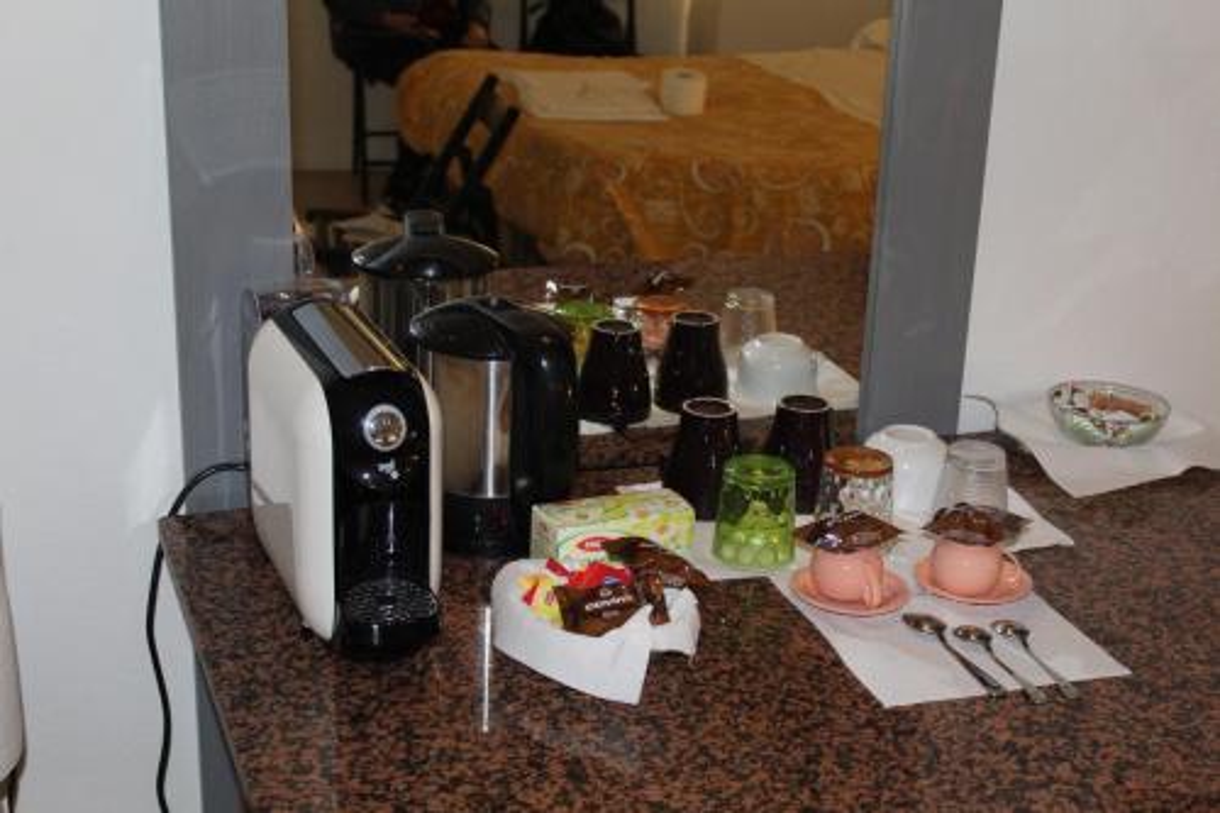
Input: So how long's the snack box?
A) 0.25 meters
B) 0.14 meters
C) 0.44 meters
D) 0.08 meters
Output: B
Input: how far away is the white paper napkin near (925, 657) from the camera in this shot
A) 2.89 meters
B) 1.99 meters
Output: B
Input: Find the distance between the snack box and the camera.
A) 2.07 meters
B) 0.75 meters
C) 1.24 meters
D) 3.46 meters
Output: A
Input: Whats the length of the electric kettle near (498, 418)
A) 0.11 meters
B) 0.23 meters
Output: B
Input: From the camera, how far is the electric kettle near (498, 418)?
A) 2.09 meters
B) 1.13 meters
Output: A
